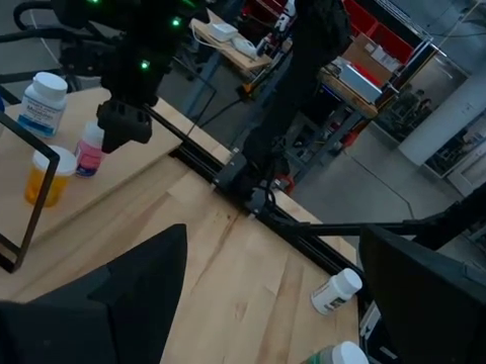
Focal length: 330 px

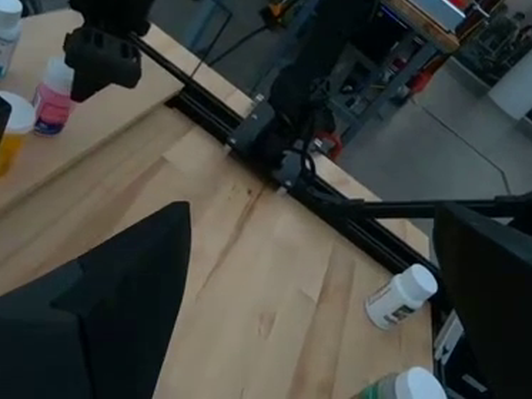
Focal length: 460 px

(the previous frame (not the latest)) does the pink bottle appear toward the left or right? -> left
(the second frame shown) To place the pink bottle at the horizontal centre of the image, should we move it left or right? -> right
